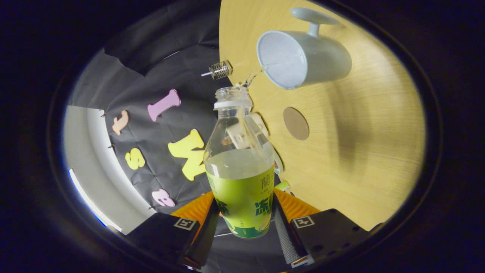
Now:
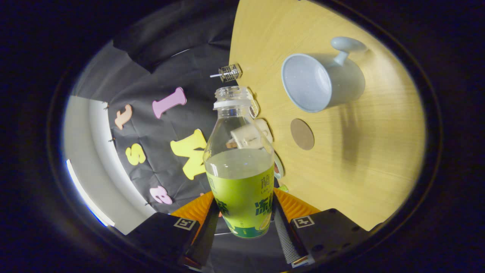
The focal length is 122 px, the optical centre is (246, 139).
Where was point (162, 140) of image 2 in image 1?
[160, 142]
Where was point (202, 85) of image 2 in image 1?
[195, 85]
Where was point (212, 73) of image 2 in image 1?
[203, 72]
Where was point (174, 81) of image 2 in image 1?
[167, 84]
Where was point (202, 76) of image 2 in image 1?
[194, 77]
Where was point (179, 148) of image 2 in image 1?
[176, 149]
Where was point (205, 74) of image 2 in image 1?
[197, 74]
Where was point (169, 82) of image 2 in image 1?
[162, 84]
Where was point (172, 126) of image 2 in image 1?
[168, 128]
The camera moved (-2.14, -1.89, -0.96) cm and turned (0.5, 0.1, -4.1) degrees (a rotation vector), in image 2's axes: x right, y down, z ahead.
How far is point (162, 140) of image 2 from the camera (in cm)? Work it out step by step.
In image 1: (160, 142)
Lens distortion: too large to triangulate
Estimated depth ~ 74.1 cm
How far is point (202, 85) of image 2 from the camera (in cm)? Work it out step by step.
In image 1: (195, 85)
Lens distortion: too large to triangulate
Estimated depth ~ 70.8 cm
